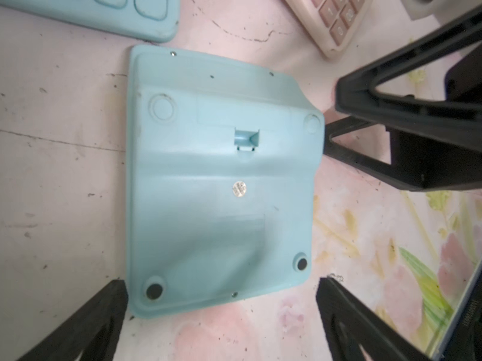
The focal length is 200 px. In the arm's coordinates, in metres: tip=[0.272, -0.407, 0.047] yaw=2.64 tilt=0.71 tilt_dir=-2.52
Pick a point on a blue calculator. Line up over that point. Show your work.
Blue calculator: at (142, 19)
Spot straight below the gripper: (213, 280)
Offset right in the picture ≈ -0.043 m
Offset up in the picture ≈ 0.135 m
Picture right, in the arm's axes = (cos(yaw), sin(yaw)) = (cos(2.64), sin(2.64)) = (-0.877, 0.481)
Picture up, in the arm's axes = (-sin(yaw), cos(yaw)) = (-0.481, -0.877)
Move = offset right × picture right + offset up × picture up = -0.043 × (-0.877, 0.481) + 0.135 × (-0.481, -0.877) = (-0.027, -0.139) m
Target = tip + move = (0.272, -0.407) + (-0.027, -0.139) = (0.245, -0.546) m
Length of the move = √((-0.027)² + (-0.139)²) = 0.142 m
Lined up already (within 0.02 m)? 0.142 ≥ 0.02, so no
